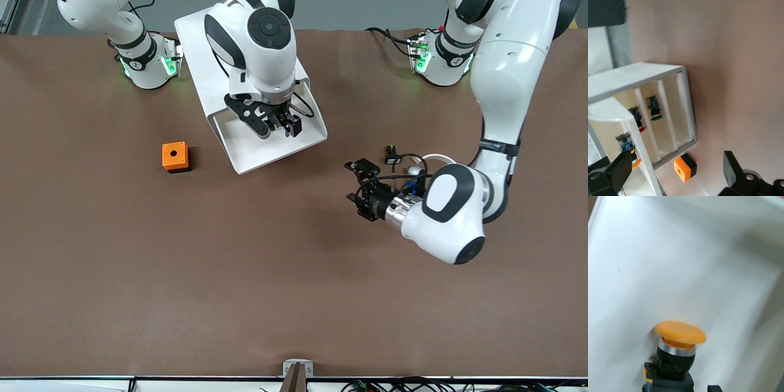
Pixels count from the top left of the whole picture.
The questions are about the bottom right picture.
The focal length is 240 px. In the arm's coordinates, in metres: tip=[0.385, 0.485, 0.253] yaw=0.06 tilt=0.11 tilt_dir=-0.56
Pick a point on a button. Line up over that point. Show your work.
Button: at (672, 377)
Going straight down, the gripper lands at: (636, 365)
Offset right in the image: about 0.026 m
Offset up in the image: about 0.000 m
Image right, in the arm's axes = (cos(yaw), sin(yaw)) = (cos(0.06), sin(0.06)) = (0.998, 0.060)
Image up, in the arm's axes = (-sin(yaw), cos(yaw)) = (-0.060, 0.998)
Move = offset right * image right + offset up * image up = 0.026 * (0.998, 0.060) + 0.000 * (-0.060, 0.998) = (0.026, 0.002) m
Target = tip + move = (0.385, 0.485) + (0.026, 0.002) = (0.411, 0.487) m
Length of the move = sqrt(0.026^2 + 0.002^2) = 0.026 m
Lined up before moving (within 0.02 m)? 0.026 >= 0.02, so no
